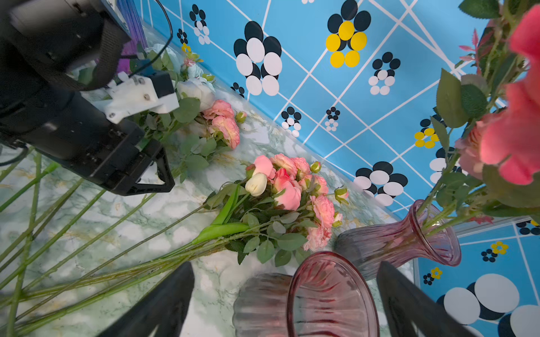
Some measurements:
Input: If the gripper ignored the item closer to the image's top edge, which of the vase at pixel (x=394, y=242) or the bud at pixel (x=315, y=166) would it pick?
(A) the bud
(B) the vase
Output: B
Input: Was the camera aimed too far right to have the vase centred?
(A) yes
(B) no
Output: B
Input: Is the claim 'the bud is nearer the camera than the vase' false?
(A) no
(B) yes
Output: B
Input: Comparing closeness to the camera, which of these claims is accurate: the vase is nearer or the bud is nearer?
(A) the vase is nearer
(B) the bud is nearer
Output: A
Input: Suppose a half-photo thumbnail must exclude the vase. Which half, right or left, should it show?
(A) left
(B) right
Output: A
